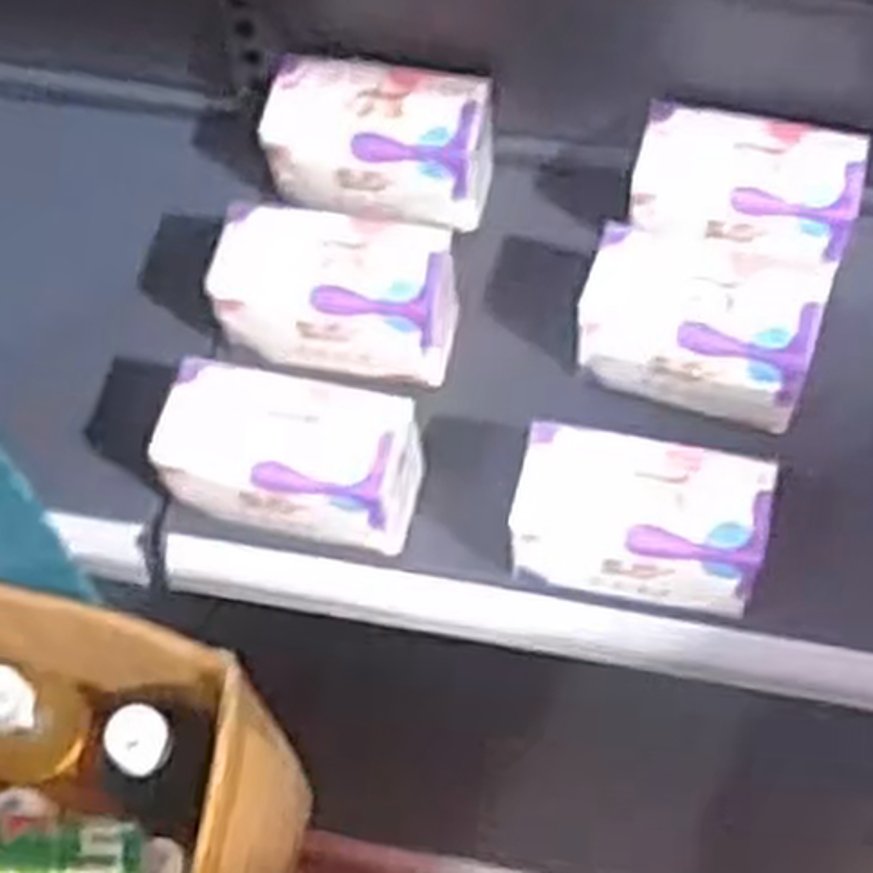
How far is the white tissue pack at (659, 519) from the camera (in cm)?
75.1
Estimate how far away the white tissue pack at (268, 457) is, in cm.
76.7
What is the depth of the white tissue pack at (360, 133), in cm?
86.3
